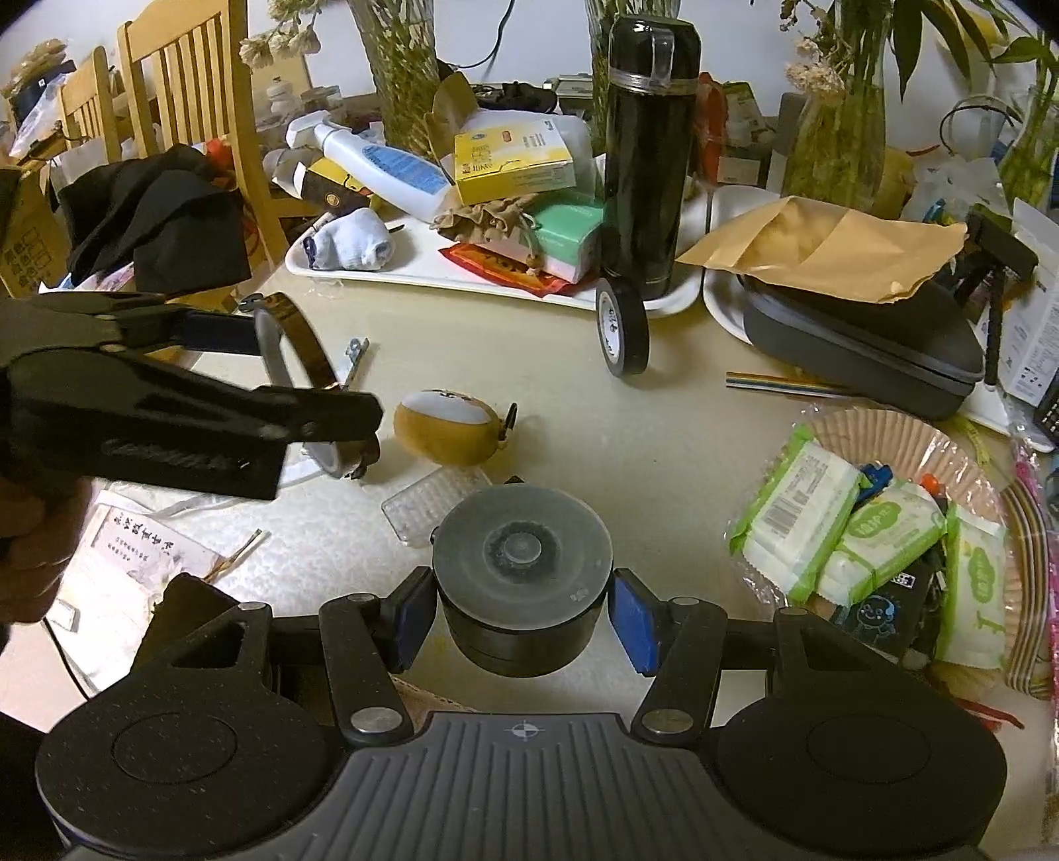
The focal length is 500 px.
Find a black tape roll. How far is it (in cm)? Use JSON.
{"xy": [619, 306], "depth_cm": 30.9}
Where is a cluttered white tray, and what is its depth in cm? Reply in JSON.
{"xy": [417, 261], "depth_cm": 45.9}
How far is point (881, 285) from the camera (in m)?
0.205
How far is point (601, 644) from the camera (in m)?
0.263
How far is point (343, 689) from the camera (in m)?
0.063
